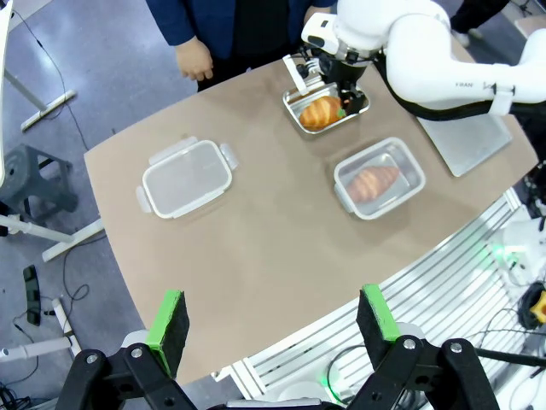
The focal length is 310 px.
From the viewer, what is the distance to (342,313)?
73.9 cm

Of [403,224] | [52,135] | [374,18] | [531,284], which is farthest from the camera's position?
[52,135]

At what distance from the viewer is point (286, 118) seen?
0.708m

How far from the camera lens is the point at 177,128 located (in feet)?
2.276

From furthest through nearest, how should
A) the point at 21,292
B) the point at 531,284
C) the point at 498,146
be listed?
the point at 21,292, the point at 531,284, the point at 498,146

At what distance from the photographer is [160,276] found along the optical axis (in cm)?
61.7

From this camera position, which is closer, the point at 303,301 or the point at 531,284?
the point at 303,301

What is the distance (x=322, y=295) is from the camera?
61.9 centimetres

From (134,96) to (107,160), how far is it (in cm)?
126.7

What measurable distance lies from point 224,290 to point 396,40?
0.546 metres

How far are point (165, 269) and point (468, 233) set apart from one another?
0.841 metres

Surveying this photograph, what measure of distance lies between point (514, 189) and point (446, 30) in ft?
5.968

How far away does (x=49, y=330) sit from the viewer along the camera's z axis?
4.510 ft

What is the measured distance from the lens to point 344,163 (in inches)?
24.46

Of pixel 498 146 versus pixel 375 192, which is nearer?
pixel 375 192

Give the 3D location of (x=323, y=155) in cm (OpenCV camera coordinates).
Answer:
(11.6, -12.2, 68.9)

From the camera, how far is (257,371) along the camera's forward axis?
702 mm

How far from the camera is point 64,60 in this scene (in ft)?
5.791

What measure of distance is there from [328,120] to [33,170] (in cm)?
133.8

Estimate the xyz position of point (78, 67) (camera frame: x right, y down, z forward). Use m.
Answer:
(-1.401, -1.024, 1.748)

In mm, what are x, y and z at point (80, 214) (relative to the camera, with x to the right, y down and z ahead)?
(-1093, 30, 1528)

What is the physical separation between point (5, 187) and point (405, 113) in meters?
1.643

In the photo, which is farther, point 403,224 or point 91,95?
point 91,95
